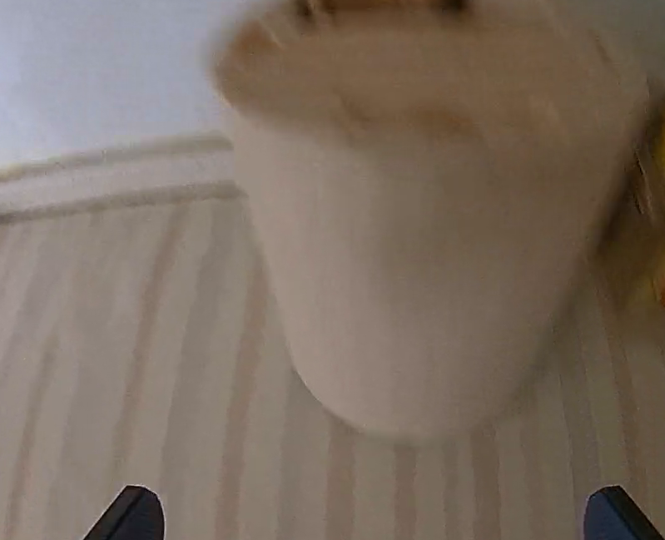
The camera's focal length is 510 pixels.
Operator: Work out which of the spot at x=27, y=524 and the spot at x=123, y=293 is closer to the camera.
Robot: The spot at x=27, y=524 is closer to the camera.
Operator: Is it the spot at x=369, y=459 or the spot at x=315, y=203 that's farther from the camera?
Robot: My answer is the spot at x=369, y=459.
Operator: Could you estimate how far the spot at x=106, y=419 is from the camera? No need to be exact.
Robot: It's roughly 11 in from the lens.
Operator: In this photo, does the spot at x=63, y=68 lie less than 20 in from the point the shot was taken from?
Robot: Yep
